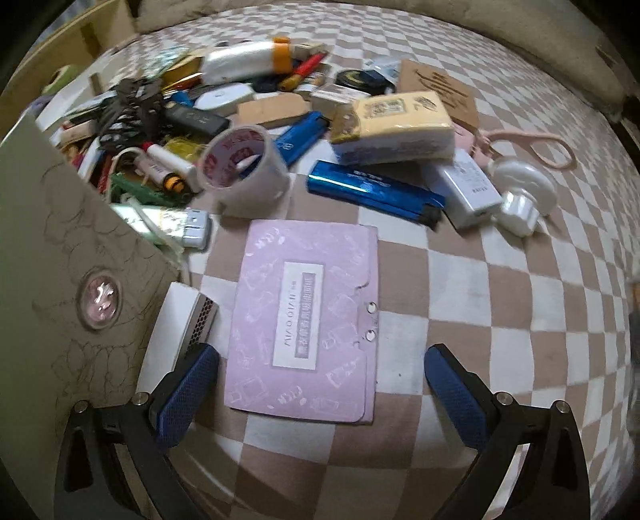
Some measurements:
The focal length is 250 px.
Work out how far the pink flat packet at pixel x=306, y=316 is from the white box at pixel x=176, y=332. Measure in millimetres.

65 mm

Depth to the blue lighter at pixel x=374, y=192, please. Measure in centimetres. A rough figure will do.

14 cm

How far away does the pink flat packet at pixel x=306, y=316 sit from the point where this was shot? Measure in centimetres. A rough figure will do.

12 cm

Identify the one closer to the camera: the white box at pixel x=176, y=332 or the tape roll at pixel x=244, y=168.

the white box

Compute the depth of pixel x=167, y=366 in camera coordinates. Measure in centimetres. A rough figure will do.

9 cm

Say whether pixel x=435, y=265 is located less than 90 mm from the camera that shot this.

no

